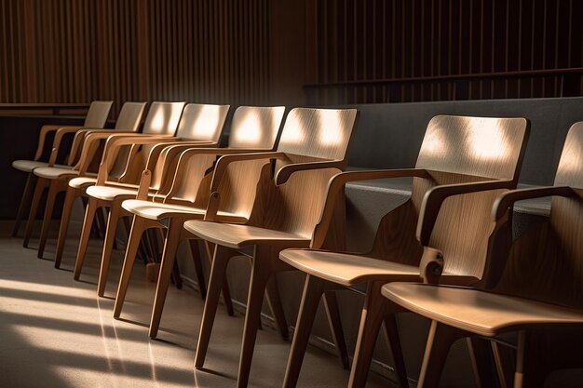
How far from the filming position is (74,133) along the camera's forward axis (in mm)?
7023

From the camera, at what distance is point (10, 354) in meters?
3.40

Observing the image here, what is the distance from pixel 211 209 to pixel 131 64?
566cm

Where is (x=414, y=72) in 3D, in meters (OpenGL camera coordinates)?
(1.05, 1.04, -7.75)

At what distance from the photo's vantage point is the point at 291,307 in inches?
150

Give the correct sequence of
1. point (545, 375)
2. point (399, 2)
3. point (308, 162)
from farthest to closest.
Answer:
point (399, 2)
point (308, 162)
point (545, 375)

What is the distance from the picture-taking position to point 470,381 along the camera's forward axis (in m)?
2.73

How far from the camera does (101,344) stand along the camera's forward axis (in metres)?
3.57

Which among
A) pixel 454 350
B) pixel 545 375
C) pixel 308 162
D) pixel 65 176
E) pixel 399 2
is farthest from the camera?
pixel 399 2

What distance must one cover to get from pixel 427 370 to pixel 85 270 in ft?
11.8

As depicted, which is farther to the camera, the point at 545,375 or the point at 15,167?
the point at 15,167

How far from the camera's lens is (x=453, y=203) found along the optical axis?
2736mm

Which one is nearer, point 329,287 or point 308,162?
point 329,287

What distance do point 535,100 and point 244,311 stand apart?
1.63 meters

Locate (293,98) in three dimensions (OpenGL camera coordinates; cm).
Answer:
(2, 96, -909)

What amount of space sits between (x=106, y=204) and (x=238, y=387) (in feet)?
6.85

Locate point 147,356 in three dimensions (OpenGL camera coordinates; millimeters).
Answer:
(-541, -613, -3406)

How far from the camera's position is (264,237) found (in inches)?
119

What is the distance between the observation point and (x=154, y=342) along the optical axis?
3629 millimetres

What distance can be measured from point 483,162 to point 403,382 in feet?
2.58

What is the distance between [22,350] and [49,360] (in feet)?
0.64

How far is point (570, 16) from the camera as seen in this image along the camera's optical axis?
6586 mm

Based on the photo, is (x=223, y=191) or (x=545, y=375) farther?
(x=223, y=191)
